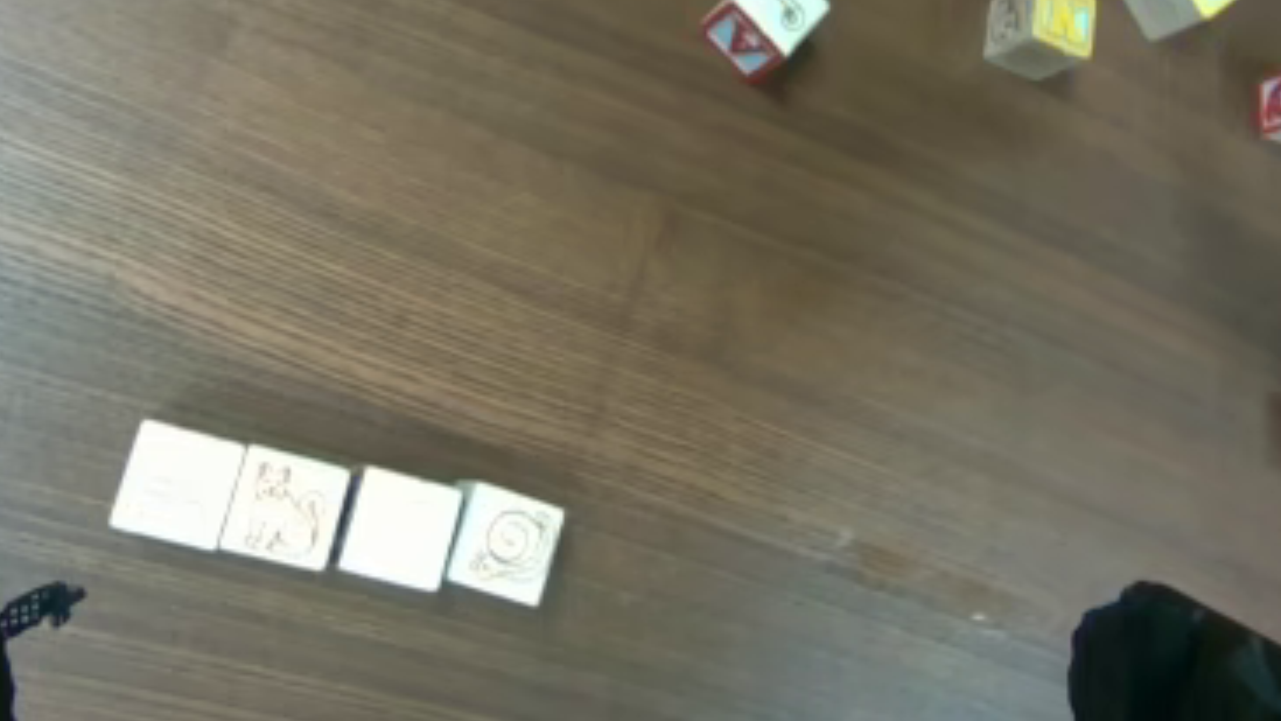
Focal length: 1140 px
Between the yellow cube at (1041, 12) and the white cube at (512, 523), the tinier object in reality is the white cube.
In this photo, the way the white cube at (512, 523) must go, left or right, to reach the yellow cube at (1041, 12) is right.
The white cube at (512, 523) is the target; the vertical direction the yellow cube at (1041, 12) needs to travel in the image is down.
